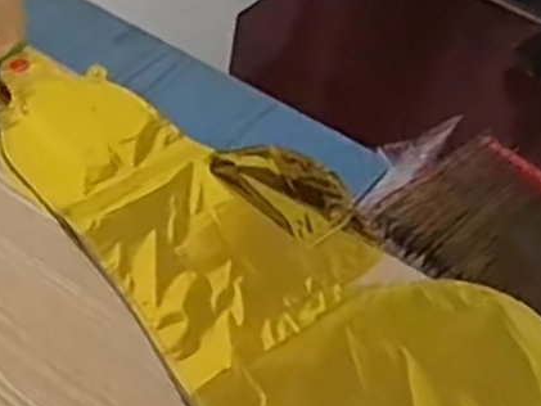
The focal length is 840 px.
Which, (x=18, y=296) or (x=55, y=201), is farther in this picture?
(x=55, y=201)

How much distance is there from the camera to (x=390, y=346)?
0.51 meters

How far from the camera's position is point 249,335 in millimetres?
504

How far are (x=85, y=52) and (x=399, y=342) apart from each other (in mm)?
379

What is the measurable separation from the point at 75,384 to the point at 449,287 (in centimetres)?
24.8

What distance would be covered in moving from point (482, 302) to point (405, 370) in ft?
0.26

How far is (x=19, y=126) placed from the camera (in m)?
0.60

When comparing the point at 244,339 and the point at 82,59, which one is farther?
the point at 82,59

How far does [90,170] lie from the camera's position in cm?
57.8

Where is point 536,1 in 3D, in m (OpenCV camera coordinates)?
(0.687, -0.528, 2.377)

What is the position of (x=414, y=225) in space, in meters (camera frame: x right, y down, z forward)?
(0.150, 0.025, 0.935)

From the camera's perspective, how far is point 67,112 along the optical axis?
2.003 feet

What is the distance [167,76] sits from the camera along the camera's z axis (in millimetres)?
720

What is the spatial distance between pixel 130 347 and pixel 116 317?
0.02 m

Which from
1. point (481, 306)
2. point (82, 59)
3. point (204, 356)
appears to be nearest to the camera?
point (204, 356)

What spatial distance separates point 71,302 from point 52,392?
0.07 m

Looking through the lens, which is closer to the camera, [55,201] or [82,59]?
[55,201]

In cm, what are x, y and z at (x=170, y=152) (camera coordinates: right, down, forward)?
(-7.2, -3.6, 59.8)

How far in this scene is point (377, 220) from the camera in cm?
92.3

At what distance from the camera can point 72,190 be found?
0.56 m

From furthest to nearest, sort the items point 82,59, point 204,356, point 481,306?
point 82,59
point 481,306
point 204,356

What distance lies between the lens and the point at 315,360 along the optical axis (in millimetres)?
498

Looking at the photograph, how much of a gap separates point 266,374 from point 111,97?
256 millimetres
